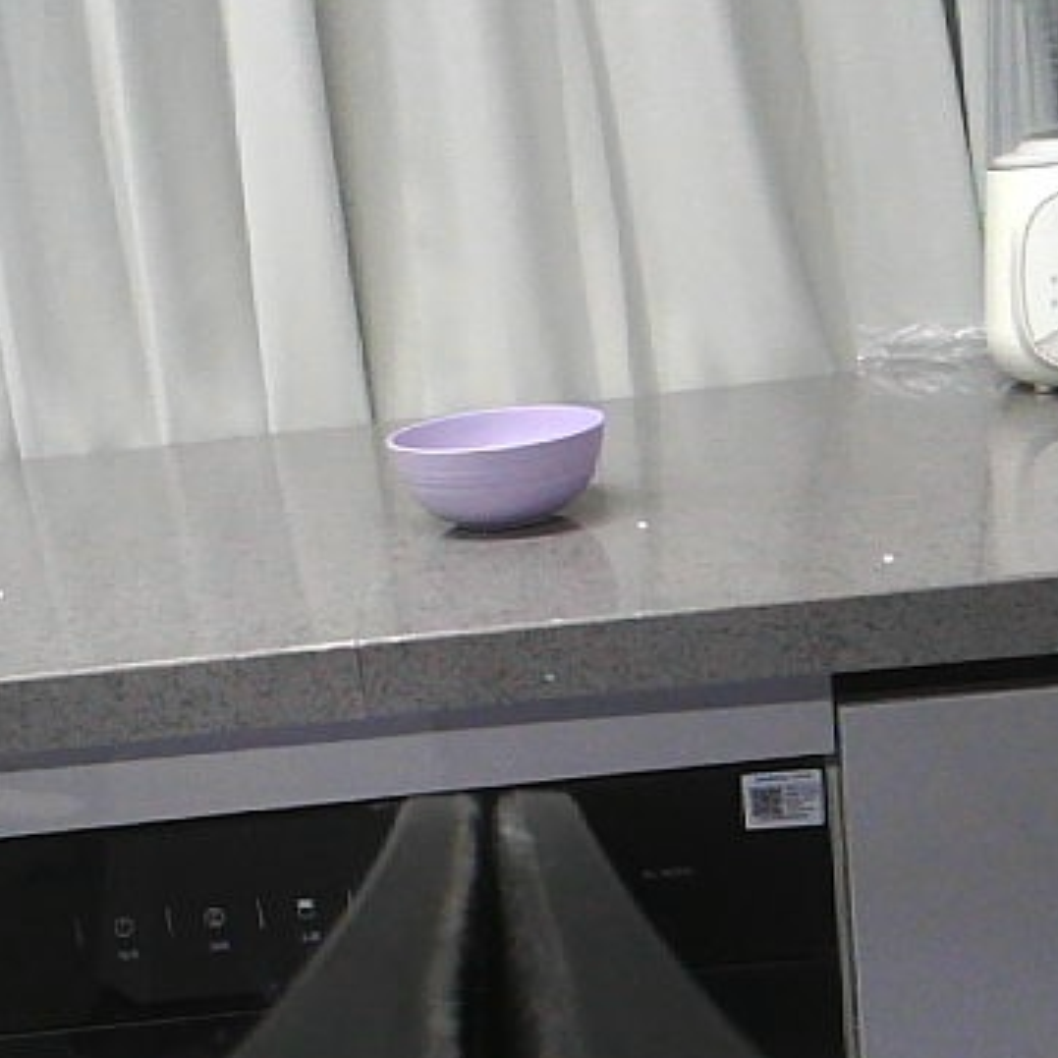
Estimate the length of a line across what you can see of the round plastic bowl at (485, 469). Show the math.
Physical size ≈ 11.5 cm
Endpoints: (402, 478), (596, 459)
Size in the image = √((596 - 402)² + (478 - 459)²) = 195 px
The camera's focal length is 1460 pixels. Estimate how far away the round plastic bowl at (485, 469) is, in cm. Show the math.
Depth = focal length × physical size / size in the image = 1460 × 11.5 / 195 = 86.1 cm
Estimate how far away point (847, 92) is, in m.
1.27
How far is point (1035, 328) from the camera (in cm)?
105.5
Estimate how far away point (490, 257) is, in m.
1.30
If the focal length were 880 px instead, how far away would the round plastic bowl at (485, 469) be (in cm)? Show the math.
Depth = focal length × physical size / size in the image = 880 × 11.5 / 195 = 51.9 cm
